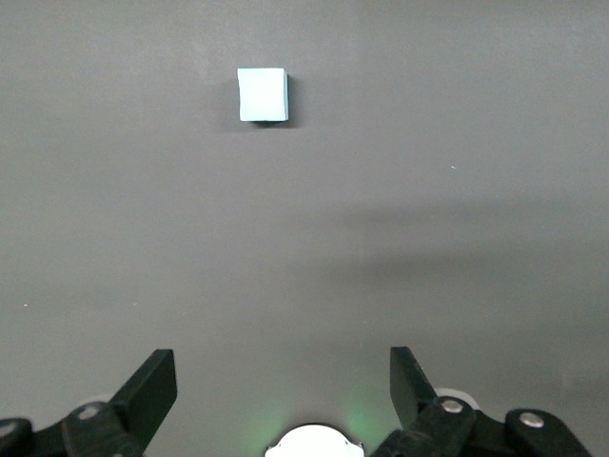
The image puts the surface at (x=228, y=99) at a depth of 51.4 centimeters.
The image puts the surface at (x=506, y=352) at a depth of 62.6 centimeters.
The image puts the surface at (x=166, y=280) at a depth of 59.7 centimeters.
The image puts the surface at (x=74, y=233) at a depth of 57.6 centimeters.
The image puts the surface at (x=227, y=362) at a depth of 64.1 centimeters.
